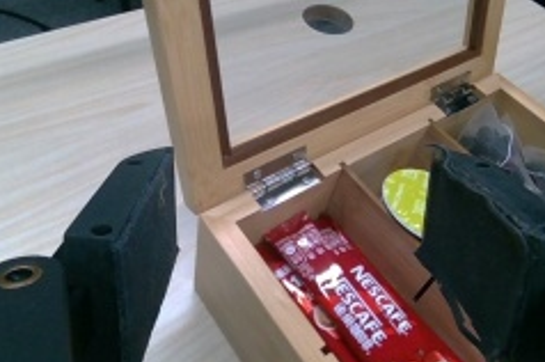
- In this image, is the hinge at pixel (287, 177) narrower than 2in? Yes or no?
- Yes.
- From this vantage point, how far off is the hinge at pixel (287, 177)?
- 24.8cm.
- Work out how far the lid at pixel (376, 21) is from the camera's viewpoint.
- 26.5cm.
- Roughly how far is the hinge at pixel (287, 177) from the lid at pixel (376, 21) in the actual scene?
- 9.8cm.
